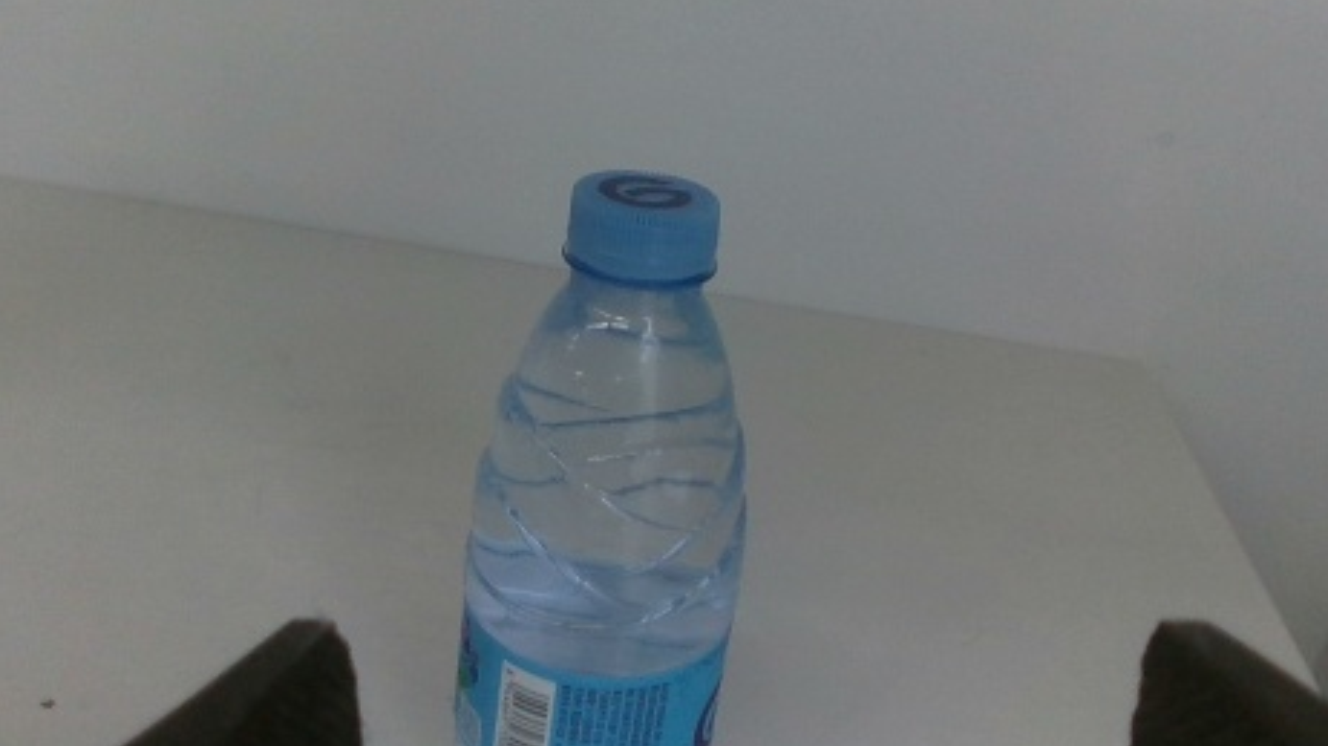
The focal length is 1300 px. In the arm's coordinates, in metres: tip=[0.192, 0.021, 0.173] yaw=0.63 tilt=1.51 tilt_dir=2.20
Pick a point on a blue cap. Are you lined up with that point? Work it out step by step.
Blue cap: pixel (643, 214)
Going straight down, the gripper lands: below the picture
Gap right in the picture ≈ -0.016 m
Gap up in the picture ≈ 0.158 m
Picture right, in the arm's axes = (cos(yaw), sin(yaw)) = (cos(0.63), sin(0.63)) = (0.808, 0.589)
Picture up, in the arm's axes = (-sin(yaw), cos(yaw)) = (-0.589, 0.808)
Move = gap right · picture right + gap up · picture up = -0.016 · (0.808, 0.589) + 0.158 · (-0.589, 0.808) = (-0.106, 0.118) m
New position = tip + move = (0.192, 0.021) + (-0.106, 0.118) = (0.086, 0.139) m
Distance to move = √((-0.106)² + 0.118²) = 0.159 m
Lined up (within 0.02 m)? 0.159 ≥ 0.02, so no
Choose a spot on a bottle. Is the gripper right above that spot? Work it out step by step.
Bottle: pixel (606, 540)
Going straight down, the gripper lands: below the picture
Gap right in the picture ≈ -0.015 m
Gap up in the picture ≈ 0.139 m
Picture right, in the arm's axes = (cos(yaw), sin(yaw)) = (cos(0.63), sin(0.63)) = (0.808, 0.589)
Picture up, in the arm's axes = (-sin(yaw), cos(yaw)) = (-0.589, 0.808)
Move = gap right · picture right + gap up · picture up = -0.015 · (0.808, 0.589) + 0.139 · (-0.589, 0.808) = (-0.094, 0.103) m
New position = tip + move = (0.192, 0.021) + (-0.094, 0.103) = (0.098, 0.124) m
Distance to move = √((-0.094)² + 0.103²) = 0.139 m
Lined up (within 0.02 m)? 0.139 ≥ 0.02, so no
